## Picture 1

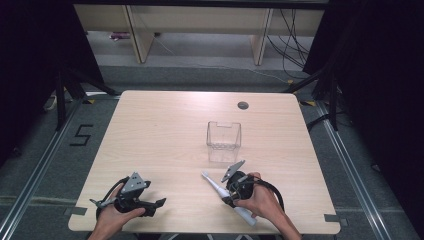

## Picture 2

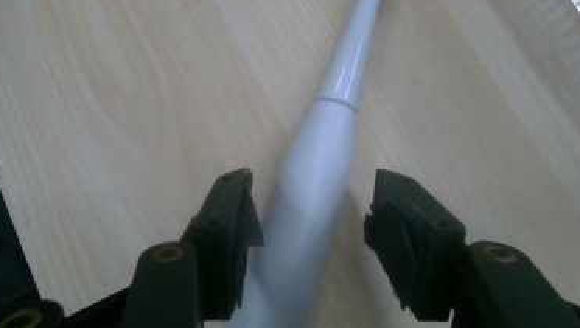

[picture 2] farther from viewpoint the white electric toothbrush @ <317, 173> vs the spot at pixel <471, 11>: spot at pixel <471, 11>
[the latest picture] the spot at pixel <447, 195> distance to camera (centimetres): 12.5
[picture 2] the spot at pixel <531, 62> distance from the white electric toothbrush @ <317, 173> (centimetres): 9.8
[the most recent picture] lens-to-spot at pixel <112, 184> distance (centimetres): 12.8
